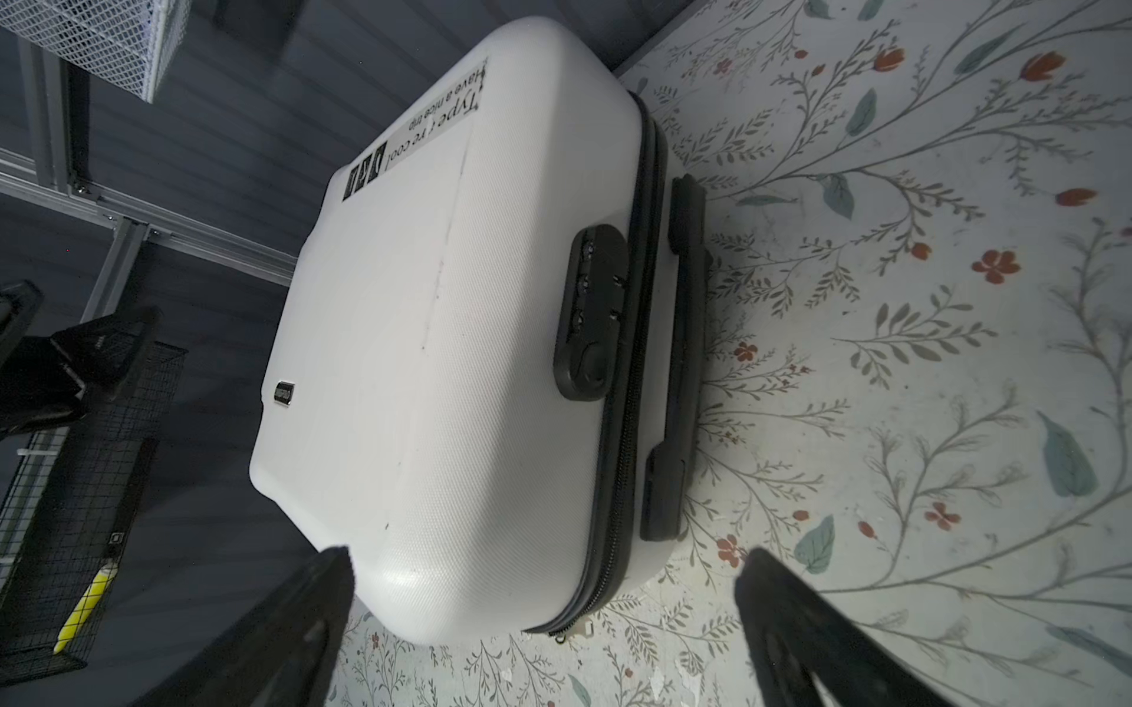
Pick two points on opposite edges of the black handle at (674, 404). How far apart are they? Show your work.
True size: about 20.4 cm
Endpoints: (662, 540), (696, 182)
Size in pixels = sqrt((696 - 662)^2 + (540 - 182)^2) = 360 px
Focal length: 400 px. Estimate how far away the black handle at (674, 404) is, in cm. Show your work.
Depth = focal length * true size / size in pixels = 400 * 20.4 / 360 = 22.7 cm
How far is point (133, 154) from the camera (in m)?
0.589
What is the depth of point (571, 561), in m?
0.189
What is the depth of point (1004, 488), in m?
0.188
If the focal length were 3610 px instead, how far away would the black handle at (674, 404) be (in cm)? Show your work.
Depth = focal length * true size / size in pixels = 3610 * 20.4 / 360 = 204.6 cm
